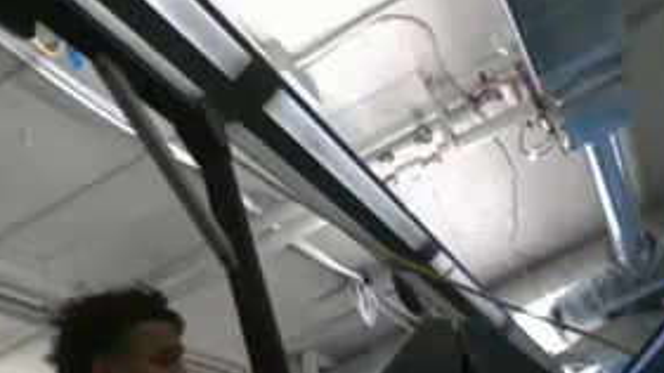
**Kindly provide the distance between the spot at 343,227 and the spot at 310,246. Give it in m. No need to be exact.**
The real-world distance between the spot at 343,227 and the spot at 310,246 is approximately 1.7 m.

**checking depth order, the spot at 343,227 or the spot at 275,164 nearer the camera?**
Looking at the spot at 343,227 and the spot at 275,164, the camera sits closer to the spot at 275,164.

**Please tell me whether the spot at 310,246 or the spot at 485,367 is farther from the camera.**
Of the pair the spot at 310,246 and the spot at 485,367, the one farther out is the spot at 310,246.

**What's nearer the camera in this picture, the spot at 280,131 or the spot at 428,175?**
Of the spot at 280,131 and the spot at 428,175, the shallower in depth is the spot at 280,131.

**What's the depth of the spot at 280,126 in this frame? Give it in m. No need to be exact.**
From where the picture was taken, the spot at 280,126 is about 2.0 m away.

**Give an estimate of the distance between the spot at 428,175 and the spot at 275,164. Give it in m. No need to be exact.**
distance from the spot at 428,175 to the spot at 275,164 is roughly 1.8 m

